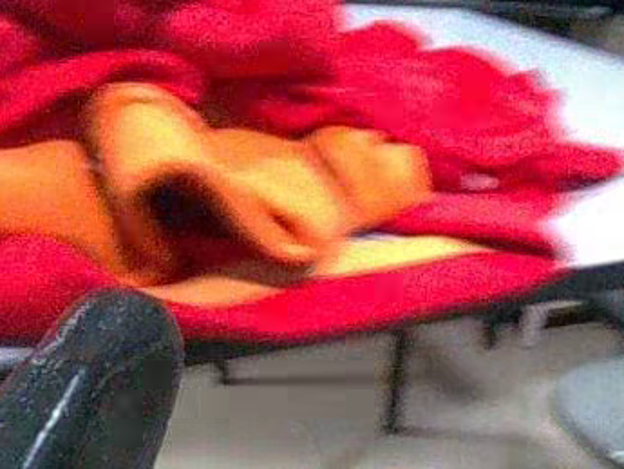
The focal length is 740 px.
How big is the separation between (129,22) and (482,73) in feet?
0.854

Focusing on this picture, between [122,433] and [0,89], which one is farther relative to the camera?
[0,89]

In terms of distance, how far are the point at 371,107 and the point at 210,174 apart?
5.34 inches

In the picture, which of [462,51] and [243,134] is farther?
[462,51]

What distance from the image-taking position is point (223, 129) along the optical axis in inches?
13.04

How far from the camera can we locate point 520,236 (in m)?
0.305

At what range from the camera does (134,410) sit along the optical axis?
7.9 centimetres

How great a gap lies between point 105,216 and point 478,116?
0.244 m

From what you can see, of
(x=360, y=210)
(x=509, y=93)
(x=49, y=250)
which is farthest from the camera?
(x=509, y=93)

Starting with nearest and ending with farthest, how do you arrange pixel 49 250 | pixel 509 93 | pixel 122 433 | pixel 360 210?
pixel 122 433 < pixel 49 250 < pixel 360 210 < pixel 509 93

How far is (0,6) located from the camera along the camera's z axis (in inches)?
11.16

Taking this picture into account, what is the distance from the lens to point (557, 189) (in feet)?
1.316

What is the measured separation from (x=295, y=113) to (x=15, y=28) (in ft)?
0.396

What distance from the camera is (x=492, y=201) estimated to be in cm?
33.8

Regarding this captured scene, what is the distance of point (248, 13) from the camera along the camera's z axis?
1.045ft

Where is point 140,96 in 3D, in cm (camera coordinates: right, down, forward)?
(-6.3, -5.0, 27.6)

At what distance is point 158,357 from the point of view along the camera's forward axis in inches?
3.26

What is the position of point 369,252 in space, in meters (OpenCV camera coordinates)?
(0.024, 0.007, 0.295)

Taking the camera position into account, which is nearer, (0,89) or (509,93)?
(0,89)

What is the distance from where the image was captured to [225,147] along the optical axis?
0.316 m

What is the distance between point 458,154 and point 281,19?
10.6 centimetres

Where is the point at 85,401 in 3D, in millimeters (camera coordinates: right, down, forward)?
(-22, 16, 71)

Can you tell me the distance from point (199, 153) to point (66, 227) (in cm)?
5.0
